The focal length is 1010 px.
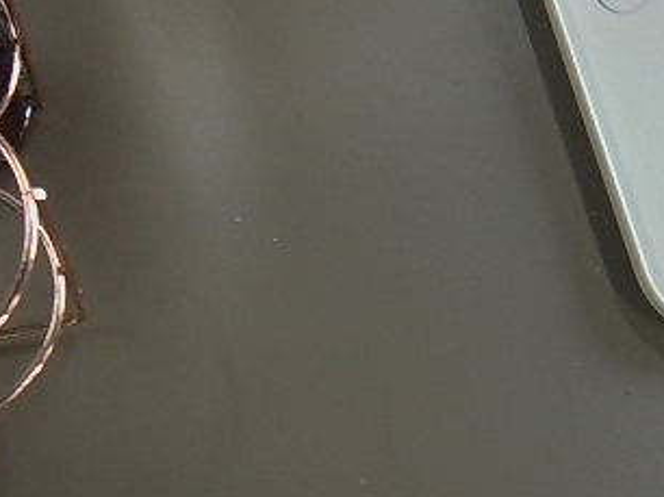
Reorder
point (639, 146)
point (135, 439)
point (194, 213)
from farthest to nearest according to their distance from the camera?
point (639, 146)
point (194, 213)
point (135, 439)

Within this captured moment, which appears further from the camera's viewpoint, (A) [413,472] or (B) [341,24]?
(B) [341,24]

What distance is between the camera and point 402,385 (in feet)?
1.273

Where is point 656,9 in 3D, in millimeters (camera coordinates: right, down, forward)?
(147, -108, 464)

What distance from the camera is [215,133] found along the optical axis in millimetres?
414

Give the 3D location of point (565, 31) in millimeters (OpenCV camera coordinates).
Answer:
(101, -94, 442)

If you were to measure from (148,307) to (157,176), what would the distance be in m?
0.055

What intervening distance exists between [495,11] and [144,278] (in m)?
0.198

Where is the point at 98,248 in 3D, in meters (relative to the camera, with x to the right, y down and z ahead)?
(-0.090, 0.000, 0.390)

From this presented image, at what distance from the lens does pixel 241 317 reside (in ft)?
1.275

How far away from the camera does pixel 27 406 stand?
1.201 feet

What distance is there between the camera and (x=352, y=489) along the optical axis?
0.372 metres

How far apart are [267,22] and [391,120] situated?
0.224 feet

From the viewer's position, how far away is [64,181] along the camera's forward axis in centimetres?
39.8

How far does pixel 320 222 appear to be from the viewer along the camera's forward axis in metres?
0.407

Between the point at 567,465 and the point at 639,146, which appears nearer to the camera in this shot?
the point at 567,465

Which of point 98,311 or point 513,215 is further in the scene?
point 513,215

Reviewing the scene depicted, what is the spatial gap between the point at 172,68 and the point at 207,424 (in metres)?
0.150

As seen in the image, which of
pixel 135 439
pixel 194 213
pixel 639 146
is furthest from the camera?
pixel 639 146

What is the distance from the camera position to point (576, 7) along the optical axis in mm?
458

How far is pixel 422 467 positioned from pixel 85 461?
124 millimetres

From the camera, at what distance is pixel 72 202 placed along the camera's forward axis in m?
0.395

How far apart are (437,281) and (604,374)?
0.076m
